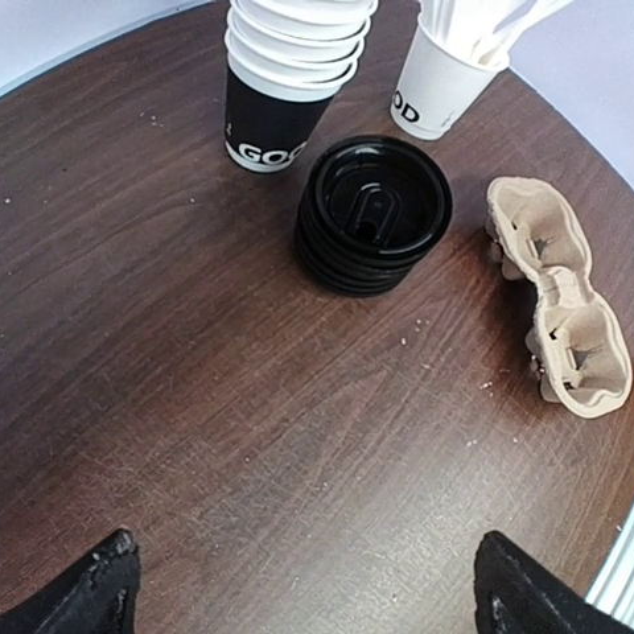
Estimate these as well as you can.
[request] How far would the fingers have to move in a straight line to touch the brown pulp cup carrier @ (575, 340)?
[reply] 355mm
